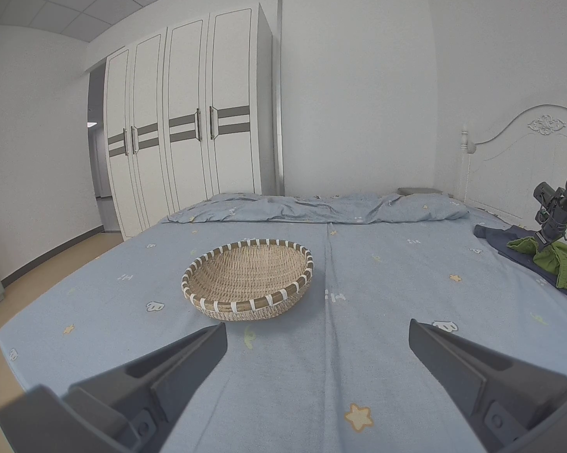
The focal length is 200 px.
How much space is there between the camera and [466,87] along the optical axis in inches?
36.54

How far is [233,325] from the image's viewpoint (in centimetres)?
34.8

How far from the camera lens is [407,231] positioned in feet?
2.34

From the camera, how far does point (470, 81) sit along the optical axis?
2.833 feet

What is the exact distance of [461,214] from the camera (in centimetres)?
78.2

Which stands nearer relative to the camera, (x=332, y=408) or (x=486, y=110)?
(x=332, y=408)

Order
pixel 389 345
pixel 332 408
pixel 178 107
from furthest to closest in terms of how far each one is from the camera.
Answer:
pixel 178 107 > pixel 389 345 > pixel 332 408

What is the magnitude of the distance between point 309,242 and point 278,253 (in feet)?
0.59

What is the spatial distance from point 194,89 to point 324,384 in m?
1.78

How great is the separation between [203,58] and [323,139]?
3.957 feet

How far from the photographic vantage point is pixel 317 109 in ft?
5.46

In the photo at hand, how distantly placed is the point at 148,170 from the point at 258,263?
5.196ft

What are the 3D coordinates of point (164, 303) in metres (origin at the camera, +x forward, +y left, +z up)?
(0.419, 0.276, -0.172)

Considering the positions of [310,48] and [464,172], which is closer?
[464,172]

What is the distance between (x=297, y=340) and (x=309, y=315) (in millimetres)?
62

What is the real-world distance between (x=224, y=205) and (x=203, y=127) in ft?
2.38

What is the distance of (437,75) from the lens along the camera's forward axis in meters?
1.28

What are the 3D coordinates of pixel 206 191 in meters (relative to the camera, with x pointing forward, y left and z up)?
(1.533, 0.596, 0.270)

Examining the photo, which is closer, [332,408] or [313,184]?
[332,408]

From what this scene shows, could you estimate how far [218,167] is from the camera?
145.3 centimetres

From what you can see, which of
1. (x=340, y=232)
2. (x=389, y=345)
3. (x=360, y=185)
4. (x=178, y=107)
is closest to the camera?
(x=389, y=345)

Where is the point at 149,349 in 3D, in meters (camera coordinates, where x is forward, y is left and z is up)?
(0.293, 0.244, -0.211)

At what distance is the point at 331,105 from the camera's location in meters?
1.63
